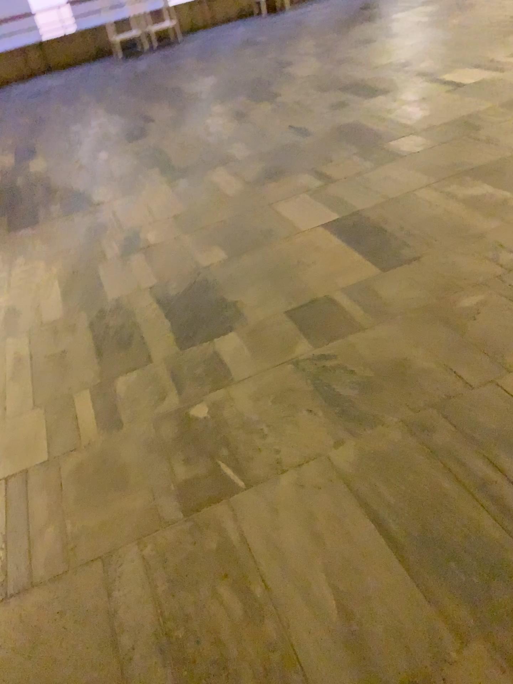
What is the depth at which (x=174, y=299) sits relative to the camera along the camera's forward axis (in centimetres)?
253

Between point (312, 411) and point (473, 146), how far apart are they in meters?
2.27

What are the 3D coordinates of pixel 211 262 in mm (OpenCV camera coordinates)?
(-214, -354, 2752)

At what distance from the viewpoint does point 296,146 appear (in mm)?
3949

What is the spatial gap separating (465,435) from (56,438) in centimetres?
131

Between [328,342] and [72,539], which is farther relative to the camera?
[328,342]

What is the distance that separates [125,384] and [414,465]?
1.07 m

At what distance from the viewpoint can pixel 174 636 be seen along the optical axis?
4.16 feet

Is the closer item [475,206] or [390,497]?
[390,497]

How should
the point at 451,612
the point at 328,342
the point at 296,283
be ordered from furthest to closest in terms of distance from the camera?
1. the point at 296,283
2. the point at 328,342
3. the point at 451,612

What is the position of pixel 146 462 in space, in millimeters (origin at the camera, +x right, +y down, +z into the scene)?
(-333, 393, 1745)

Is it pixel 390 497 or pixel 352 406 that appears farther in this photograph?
pixel 352 406

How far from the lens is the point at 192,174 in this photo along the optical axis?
3895 mm

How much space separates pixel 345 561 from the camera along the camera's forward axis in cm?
134

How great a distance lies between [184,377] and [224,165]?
2.26 meters

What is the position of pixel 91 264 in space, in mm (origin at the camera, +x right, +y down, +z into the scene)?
(-874, -373, 3016)

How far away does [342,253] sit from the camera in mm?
2555

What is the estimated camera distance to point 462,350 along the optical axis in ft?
6.05

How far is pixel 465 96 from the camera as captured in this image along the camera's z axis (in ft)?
13.6

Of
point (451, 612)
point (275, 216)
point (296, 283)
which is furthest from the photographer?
point (275, 216)

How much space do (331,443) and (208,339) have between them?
759mm

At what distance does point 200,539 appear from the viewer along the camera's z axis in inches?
57.8

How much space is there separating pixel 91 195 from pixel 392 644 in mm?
3532
